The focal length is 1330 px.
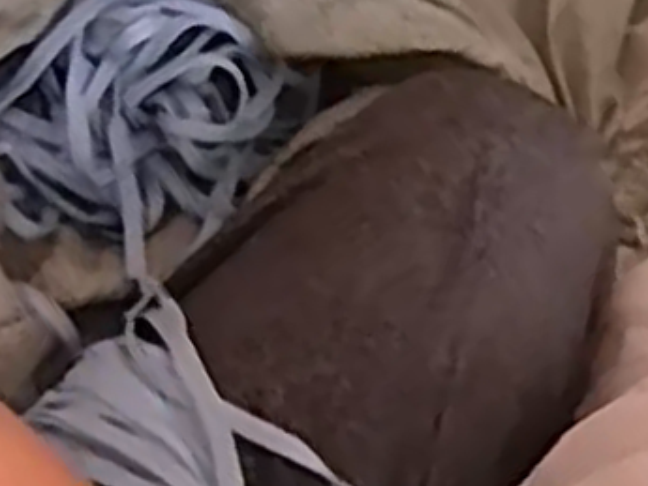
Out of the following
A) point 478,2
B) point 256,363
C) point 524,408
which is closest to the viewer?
point 256,363

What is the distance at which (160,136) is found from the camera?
0.58 m

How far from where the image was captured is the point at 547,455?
0.52 meters

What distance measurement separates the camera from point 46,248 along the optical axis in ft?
1.83

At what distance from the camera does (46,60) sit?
1.763 feet

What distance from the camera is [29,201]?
1.885 ft

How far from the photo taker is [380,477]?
1.607 feet

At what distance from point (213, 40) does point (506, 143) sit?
13.7cm

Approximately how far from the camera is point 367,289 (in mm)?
486

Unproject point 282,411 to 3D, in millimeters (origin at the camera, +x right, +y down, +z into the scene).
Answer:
(-15, 60, 476)

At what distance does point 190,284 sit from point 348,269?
0.228ft

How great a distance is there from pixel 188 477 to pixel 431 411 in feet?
0.32

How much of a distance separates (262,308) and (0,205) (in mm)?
129

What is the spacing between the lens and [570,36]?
0.77 meters

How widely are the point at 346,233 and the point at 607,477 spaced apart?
0.427 feet

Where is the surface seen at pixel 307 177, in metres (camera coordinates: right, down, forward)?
(-0.007, -0.026, 0.524)

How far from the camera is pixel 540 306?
51.7 centimetres

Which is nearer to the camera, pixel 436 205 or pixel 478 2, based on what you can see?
pixel 436 205

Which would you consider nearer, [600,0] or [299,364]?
[299,364]

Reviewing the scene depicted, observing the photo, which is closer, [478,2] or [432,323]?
[432,323]

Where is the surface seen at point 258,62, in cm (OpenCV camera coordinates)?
(-2.9, -8.0, 58.8)

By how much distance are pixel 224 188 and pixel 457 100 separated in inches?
4.88

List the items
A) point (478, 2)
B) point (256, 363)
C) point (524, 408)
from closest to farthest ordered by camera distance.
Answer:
point (256, 363) < point (524, 408) < point (478, 2)
